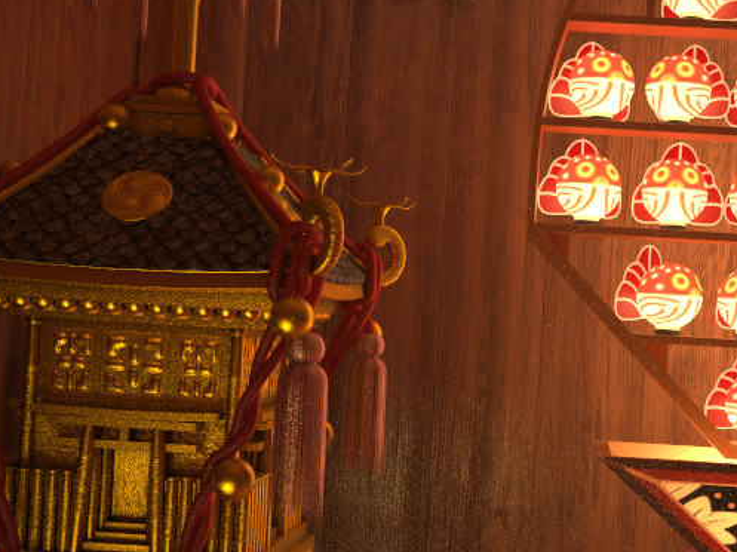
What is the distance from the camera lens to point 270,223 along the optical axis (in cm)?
170

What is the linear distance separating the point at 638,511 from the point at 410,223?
94 centimetres

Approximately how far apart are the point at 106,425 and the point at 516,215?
1780 mm

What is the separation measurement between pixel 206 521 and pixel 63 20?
1021mm

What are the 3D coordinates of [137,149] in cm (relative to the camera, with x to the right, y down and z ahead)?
(-31, -17, 182)

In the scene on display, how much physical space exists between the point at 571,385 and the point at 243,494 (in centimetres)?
181

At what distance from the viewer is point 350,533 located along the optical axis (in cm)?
339

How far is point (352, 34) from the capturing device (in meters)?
3.43

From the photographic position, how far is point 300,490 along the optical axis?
1597mm

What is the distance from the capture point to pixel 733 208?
2.69 metres

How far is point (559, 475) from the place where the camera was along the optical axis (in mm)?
3309

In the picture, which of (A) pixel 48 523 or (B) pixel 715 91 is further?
(B) pixel 715 91

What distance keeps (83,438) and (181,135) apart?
0.43 meters

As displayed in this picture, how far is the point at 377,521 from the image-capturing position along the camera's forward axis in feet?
11.1

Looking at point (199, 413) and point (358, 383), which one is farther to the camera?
point (358, 383)

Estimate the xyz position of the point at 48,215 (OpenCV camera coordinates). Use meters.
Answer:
(-0.40, -0.08, 1.75)

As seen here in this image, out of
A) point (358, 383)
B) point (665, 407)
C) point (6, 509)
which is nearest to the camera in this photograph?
point (6, 509)

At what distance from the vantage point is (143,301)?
67.7 inches

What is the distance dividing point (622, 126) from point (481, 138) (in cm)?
71

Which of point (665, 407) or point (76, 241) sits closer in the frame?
point (76, 241)

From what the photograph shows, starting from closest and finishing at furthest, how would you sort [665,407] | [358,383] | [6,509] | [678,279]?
[6,509]
[358,383]
[678,279]
[665,407]

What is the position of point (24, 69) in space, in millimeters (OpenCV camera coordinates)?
(-533, -323, 2162)

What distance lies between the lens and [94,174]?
1.80 m
